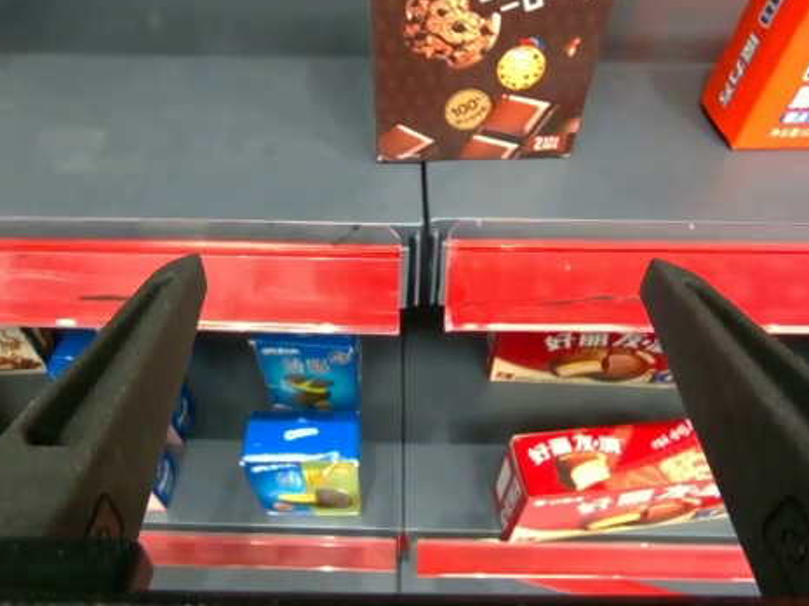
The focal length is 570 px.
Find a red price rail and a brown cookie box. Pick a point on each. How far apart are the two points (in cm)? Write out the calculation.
Red price rail: pixel (268, 284), depth: about 24.5 cm
Brown cookie box: pixel (491, 67), depth: about 22.7 cm
Gap in the image plane: about 12.7 cm
Depth gap = 24.5 - 22.7 = 1.8 cm
Straight-line distance = sqrt(gap in the image plane^2 + depth gap^2) = sqrt(12.7^2 + 1.8^2) = 12.8 cm
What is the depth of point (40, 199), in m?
0.256
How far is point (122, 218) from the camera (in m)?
0.247
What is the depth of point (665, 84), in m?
0.298
